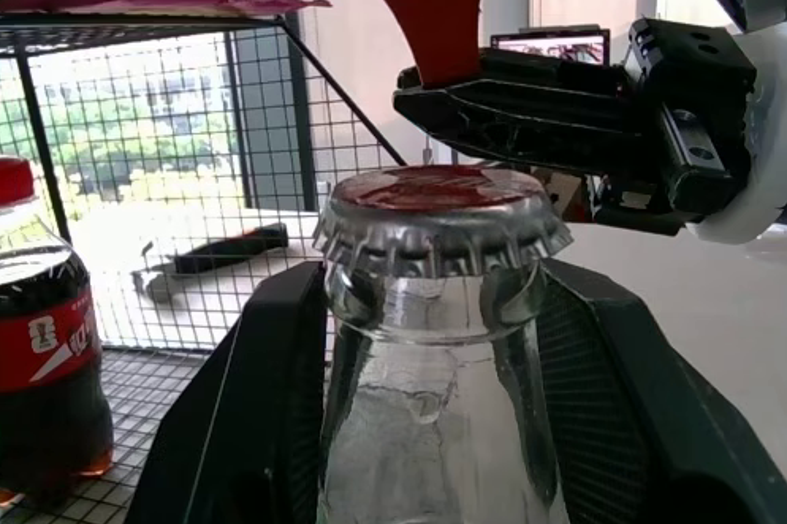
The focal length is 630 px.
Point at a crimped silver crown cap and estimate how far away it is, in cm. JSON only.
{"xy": [420, 222], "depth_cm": 7.5}
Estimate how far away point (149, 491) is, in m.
0.060
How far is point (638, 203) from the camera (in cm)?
17.8
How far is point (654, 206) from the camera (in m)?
0.177
